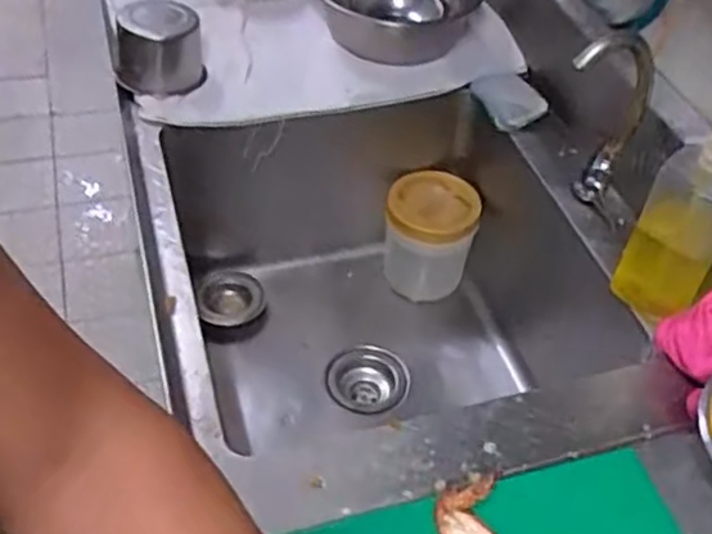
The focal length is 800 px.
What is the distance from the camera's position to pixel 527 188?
3.795 feet

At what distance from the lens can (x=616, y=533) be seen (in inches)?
26.08

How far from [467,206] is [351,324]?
27.6 centimetres

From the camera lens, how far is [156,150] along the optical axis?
1001mm

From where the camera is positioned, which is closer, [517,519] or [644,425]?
[517,519]

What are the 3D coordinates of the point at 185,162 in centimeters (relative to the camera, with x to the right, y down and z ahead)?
(-24.2, -15.0, 115.0)

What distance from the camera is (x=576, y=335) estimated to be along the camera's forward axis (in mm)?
1292

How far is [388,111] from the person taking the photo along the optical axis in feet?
4.001

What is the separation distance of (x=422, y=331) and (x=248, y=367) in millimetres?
287

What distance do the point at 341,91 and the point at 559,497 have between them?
650mm

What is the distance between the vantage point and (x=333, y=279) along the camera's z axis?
1.317m

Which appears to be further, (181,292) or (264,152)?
(264,152)

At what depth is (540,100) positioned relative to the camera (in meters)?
1.128

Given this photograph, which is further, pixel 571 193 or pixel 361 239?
pixel 361 239

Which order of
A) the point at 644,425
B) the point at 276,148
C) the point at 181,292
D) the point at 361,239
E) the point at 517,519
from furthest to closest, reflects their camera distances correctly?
the point at 361,239 → the point at 276,148 → the point at 181,292 → the point at 644,425 → the point at 517,519

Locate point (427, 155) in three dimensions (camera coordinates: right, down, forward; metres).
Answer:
(0.112, -0.175, 1.250)

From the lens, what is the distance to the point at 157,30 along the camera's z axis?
1042 millimetres

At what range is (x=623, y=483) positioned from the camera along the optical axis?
68.6 cm

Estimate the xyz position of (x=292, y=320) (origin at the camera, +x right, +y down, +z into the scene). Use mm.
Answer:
(-104, 87, 1319)

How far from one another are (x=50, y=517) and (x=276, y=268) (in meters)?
0.926

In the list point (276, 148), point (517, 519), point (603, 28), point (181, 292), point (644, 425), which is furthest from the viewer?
point (276, 148)

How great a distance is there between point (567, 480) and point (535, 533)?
0.054m

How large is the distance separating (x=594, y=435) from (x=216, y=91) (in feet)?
2.234
